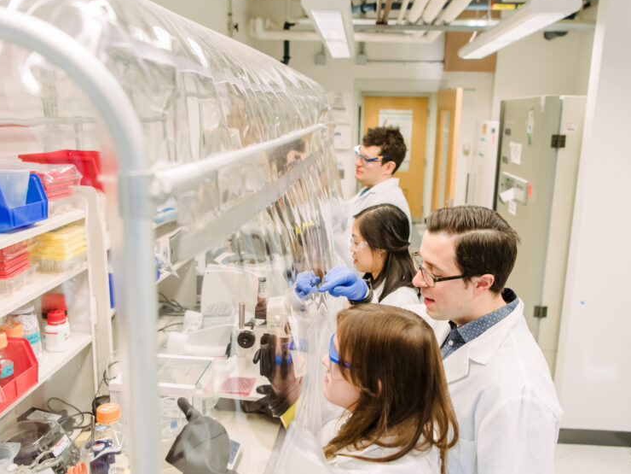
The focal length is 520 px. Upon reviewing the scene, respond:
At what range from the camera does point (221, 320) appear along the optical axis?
118 cm

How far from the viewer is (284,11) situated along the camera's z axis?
18.1 feet

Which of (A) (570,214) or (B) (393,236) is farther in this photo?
(A) (570,214)

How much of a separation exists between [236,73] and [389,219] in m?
1.08

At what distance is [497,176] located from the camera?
14.2ft

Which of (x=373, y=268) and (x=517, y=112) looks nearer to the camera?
(x=373, y=268)

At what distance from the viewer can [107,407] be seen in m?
1.47

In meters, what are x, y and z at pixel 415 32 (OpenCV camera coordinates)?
(0.97, -1.97, 5.00)

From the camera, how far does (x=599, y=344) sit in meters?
2.94

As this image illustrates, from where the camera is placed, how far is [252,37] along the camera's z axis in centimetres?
513

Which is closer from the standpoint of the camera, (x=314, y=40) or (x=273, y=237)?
(x=273, y=237)

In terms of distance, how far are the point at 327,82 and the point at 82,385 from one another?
4589mm

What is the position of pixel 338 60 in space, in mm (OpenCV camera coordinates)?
(254, -1954, 5776)

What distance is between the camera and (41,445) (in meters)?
1.67

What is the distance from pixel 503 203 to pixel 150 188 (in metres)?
3.85

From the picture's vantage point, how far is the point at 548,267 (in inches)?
128

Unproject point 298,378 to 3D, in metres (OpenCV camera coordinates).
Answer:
(-0.04, 0.32, 1.18)

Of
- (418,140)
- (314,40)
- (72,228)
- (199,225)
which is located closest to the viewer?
(199,225)

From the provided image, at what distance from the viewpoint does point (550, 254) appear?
3220mm

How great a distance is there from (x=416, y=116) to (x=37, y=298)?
560 cm

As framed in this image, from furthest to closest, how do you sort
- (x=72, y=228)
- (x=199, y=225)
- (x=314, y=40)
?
1. (x=314, y=40)
2. (x=72, y=228)
3. (x=199, y=225)

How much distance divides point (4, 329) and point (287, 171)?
1.05 meters

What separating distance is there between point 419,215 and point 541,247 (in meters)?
3.76
